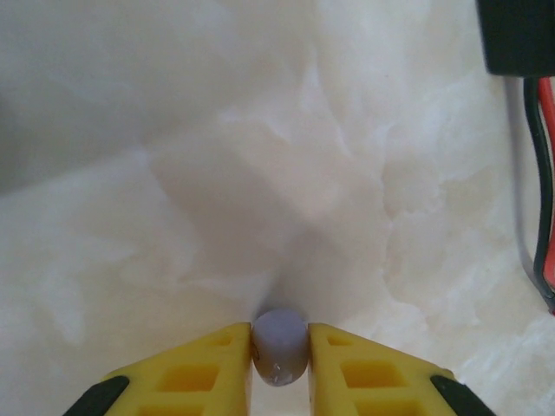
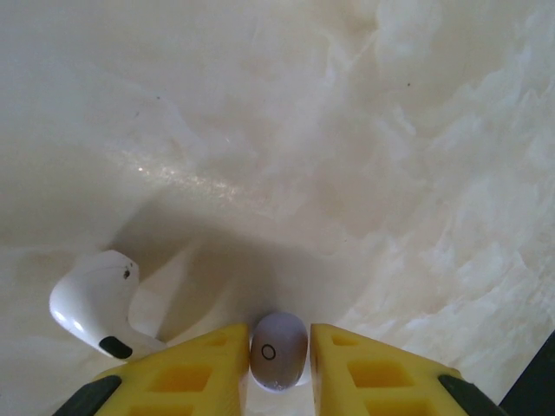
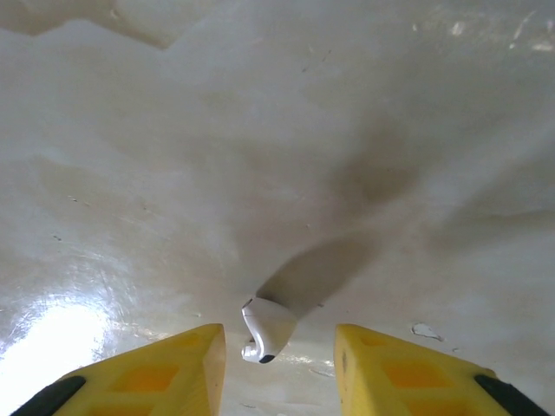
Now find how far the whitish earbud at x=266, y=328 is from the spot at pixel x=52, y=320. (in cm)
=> About 8.5 cm
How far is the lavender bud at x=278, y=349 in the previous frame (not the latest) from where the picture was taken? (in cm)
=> About 8.8 cm
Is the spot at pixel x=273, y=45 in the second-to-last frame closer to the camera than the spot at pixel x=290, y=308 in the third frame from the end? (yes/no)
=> Yes
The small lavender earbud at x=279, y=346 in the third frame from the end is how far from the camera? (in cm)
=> About 8.4 cm
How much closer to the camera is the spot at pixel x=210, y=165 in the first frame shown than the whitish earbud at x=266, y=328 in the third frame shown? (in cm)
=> 2.4 cm
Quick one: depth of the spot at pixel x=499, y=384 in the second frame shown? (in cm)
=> About 21.6 cm
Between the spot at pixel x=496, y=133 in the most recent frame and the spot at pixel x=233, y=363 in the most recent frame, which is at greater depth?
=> The spot at pixel x=233, y=363 in the most recent frame
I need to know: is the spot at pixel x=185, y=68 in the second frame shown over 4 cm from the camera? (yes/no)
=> Yes
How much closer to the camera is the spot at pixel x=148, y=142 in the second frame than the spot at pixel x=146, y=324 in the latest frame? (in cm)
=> 5.0 cm
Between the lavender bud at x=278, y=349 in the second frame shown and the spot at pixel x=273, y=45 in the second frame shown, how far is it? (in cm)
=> About 7.5 cm
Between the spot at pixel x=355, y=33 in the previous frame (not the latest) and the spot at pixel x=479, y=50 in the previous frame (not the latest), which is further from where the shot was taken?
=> The spot at pixel x=479, y=50 in the previous frame (not the latest)
